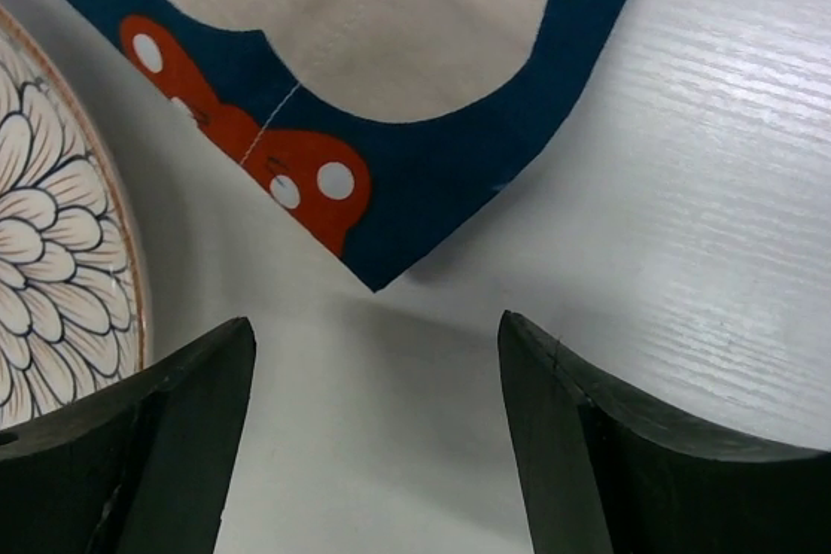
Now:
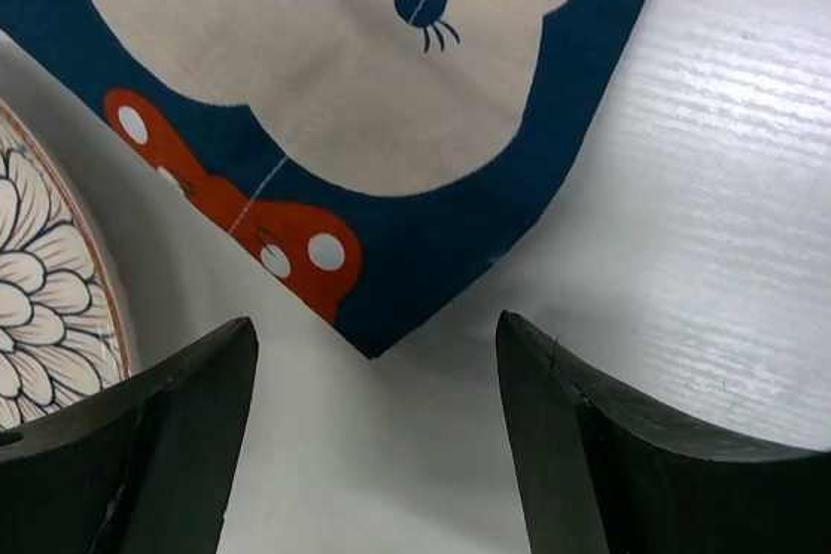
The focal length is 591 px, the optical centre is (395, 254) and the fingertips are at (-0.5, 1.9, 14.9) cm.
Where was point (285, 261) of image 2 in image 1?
[294, 191]
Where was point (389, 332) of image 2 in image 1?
[395, 262]
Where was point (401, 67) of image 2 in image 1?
out of view
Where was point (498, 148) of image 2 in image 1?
[507, 75]
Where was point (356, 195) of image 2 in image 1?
[366, 122]
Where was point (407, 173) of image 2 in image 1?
[417, 99]
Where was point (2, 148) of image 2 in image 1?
[17, 81]
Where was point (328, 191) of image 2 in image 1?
[339, 118]
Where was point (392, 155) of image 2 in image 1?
[403, 81]
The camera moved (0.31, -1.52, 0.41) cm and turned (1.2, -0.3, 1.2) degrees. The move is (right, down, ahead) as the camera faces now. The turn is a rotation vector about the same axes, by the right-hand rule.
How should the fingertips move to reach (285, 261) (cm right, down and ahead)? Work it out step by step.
Same point in image 1: (294, 191)
Lens distortion: small
Corrected for the turn = (294, 191) rotated by (-1.2, 0.3, -1.2) degrees = (296, 206)
Parallax in y = 206 - 261 = -55 px
Pixels from centre = 206 - 254 = -48 px
Depth = (focal length * move down - pixels from centre * move ahead) / parallax = (591 * (-1.52) - (-48) * 0.41) / (-55) = (-898.32 - (-19.68)) / (-55) = -878.64 / (-55) = 16.0 cm
Right of the camera = (x - centre x) * depth / focal length = (285 - 395) * 16.0 / 591 = -3.0 cm
Down from the camera = (y - centre y) * depth / focal length = (261 - 254) * 16.0 / 591 = 0.2 cm
Offset = (right, down, depth) - fingertips = (-3.0, 0.2, 16.0) - (-0.5, 1.9, 14.9) = (-2.5, -1.7, 1.1) cm
Would closing now pinch that exact spot? no
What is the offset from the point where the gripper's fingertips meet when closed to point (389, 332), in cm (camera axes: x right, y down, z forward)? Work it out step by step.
Same point in image 1: (395, 262)
Lens distortion: small
Corrected for the turn = (395, 262) rotated by (-1.2, 0.3, -1.2) degrees = (398, 274)
Parallax in y = 274 - 332 = -58 px
Pixels from centre = 274 - 254 = 20 px
Depth = (focal length * move down - pixels from centre * move ahead) / parallax = (591 * (-1.52) - 20 * 0.41) / (-58) = (-898.32 - 8.2) / (-58) = -906.52 / (-58) = 15.6 cm
Right of the camera = (x - centre x) * depth / focal length = (389 - 395) * 15.6 / 591 = -0.2 cm
Down from the camera = (y - centre y) * depth / focal length = (332 - 254) * 15.6 / 591 = 2.1 cm
Offset = (right, down, depth) - fingertips = (-0.2, 2.1, 15.6) - (-0.5, 1.9, 14.9) = (0.3, 0.2, 0.7) cm
Would closing now pinch that exact spot? yes
